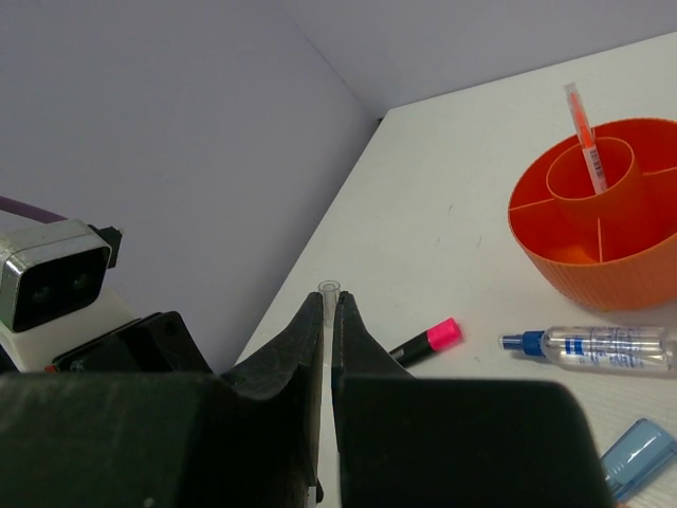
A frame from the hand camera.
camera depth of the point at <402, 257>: 59.1 centimeters
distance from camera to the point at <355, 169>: 84.3 centimeters
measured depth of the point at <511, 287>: 44.6 centimeters
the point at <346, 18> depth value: 73.4 centimeters
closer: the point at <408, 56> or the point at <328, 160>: the point at <408, 56>
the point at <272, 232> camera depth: 81.0 centimeters
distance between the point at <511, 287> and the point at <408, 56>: 49.5 centimeters
